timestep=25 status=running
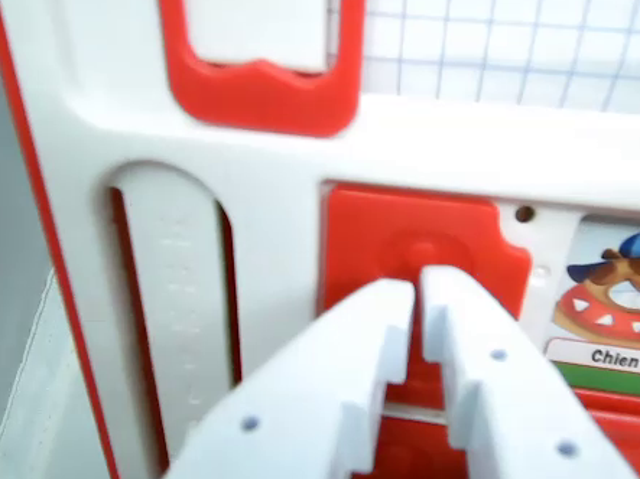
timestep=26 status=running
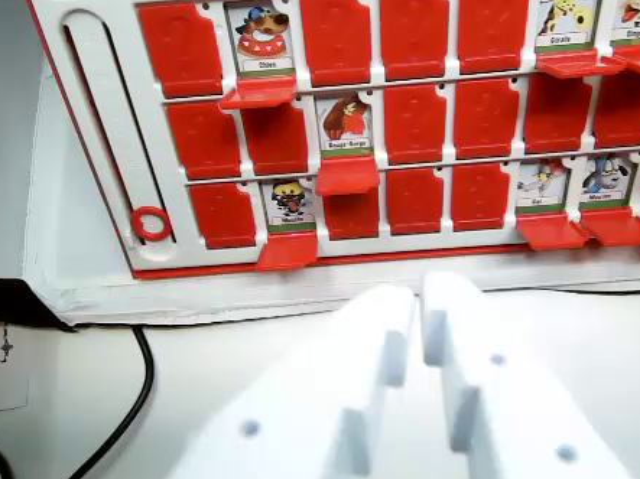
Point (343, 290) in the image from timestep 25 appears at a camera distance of 0.072 m.
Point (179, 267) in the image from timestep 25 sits 0.078 m from the camera.
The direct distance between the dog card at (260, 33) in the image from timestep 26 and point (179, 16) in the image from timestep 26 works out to 0.032 m.
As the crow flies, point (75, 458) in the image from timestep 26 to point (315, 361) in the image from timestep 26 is 0.255 m.
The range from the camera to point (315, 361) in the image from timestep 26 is 0.076 m.
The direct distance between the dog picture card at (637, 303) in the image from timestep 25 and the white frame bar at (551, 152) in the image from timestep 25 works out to 0.030 m.
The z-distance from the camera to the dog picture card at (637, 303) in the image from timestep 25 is 0.069 m.
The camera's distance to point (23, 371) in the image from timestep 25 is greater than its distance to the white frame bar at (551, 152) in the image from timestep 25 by 0.114 m.
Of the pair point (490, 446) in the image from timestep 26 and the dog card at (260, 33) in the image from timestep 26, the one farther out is the dog card at (260, 33) in the image from timestep 26.
